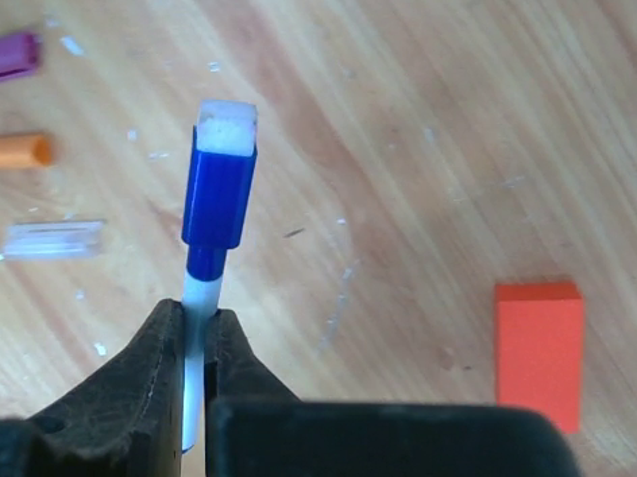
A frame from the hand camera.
The distance from the camera to the surface at (248, 293) is 9in.
The surface at (116, 386) lies at a distance from the surface at (181, 196) of about 5in.
Measured point to point, the surface at (539, 50) and the surface at (248, 293) are 5in apart.
The estimated depth of the surface at (539, 50) from the camera is 7in.
Checking the surface at (475, 178) against the surface at (116, 386), the one with less depth is the surface at (116, 386).
Weighing the surface at (493, 125) against the surface at (14, 305) for camera distance, the nearer is the surface at (493, 125).
